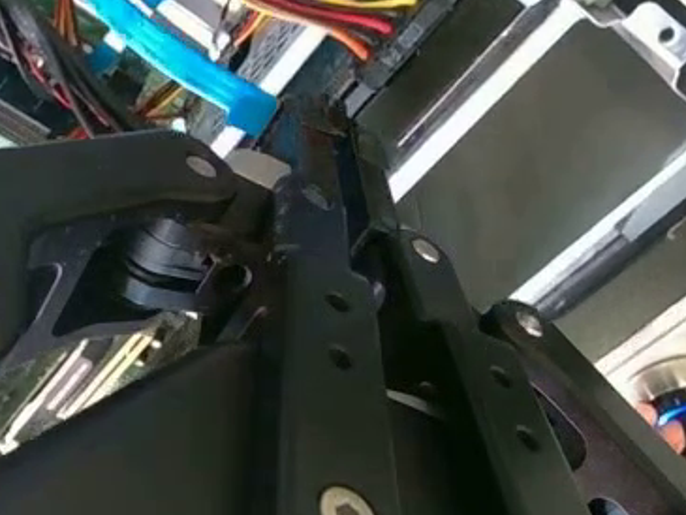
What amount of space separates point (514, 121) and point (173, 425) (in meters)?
0.231

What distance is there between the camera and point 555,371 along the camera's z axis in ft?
0.374

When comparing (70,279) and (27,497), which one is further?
(70,279)

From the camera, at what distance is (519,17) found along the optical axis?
0.163m

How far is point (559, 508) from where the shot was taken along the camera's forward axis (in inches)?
3.13

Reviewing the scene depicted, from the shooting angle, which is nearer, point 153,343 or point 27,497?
point 27,497

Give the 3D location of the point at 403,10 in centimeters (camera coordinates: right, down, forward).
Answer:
(1.3, -5.2, 15.4)

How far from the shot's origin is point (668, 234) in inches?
6.76

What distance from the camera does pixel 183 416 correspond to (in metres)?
0.074

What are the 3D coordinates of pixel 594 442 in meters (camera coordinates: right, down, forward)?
(0.034, 0.025, 0.108)

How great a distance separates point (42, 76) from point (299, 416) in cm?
22.0

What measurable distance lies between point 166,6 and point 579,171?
182 mm

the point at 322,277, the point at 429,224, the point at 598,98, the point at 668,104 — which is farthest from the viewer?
the point at 429,224

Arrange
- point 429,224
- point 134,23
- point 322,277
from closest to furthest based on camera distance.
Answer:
point 322,277 < point 134,23 < point 429,224

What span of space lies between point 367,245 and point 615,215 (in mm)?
75

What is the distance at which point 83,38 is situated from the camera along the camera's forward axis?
0.863 ft

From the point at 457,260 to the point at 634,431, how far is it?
161 mm

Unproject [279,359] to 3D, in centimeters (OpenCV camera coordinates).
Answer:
(-0.7, 1.1, 8.0)

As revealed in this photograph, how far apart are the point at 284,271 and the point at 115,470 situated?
35 millimetres

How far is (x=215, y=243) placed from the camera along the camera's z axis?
0.111 m

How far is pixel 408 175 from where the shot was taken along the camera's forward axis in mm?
183

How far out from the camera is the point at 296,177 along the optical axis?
0.408 feet

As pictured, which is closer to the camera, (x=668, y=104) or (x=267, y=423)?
(x=267, y=423)
